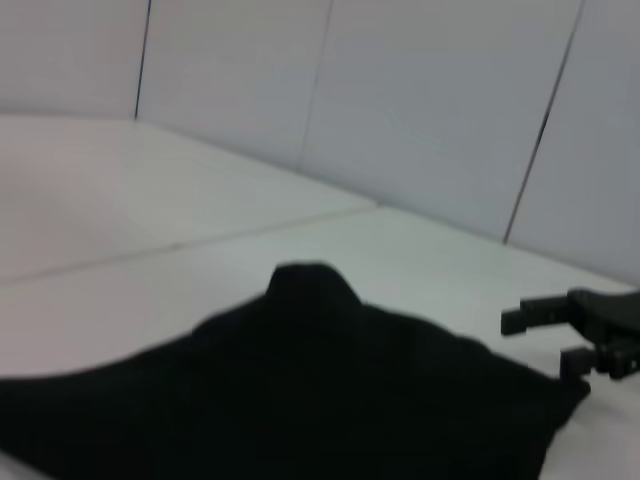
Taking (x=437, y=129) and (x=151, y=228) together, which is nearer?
(x=151, y=228)

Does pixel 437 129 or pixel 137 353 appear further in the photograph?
pixel 437 129

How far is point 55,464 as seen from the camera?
0.894ft

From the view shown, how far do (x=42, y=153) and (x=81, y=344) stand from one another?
0.476 meters

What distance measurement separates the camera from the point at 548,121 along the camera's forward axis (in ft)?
2.615

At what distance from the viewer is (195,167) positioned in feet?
2.911

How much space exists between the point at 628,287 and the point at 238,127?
25.51 inches

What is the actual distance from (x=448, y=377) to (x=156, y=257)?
27.0cm

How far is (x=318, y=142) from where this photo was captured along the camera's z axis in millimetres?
981

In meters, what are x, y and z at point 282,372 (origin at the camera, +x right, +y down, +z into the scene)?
(-0.019, 0.078, 0.369)

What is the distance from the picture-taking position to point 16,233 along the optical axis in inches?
20.36

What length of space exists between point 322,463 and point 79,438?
0.116 meters

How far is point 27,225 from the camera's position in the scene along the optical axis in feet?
1.768

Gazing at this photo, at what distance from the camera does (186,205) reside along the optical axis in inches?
27.49

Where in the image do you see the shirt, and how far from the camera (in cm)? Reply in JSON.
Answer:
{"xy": [301, 401], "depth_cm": 34.6}

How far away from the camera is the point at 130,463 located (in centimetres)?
27.7

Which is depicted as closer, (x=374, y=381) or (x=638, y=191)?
(x=374, y=381)

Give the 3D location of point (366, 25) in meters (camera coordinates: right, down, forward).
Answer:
(0.078, -0.320, 0.899)
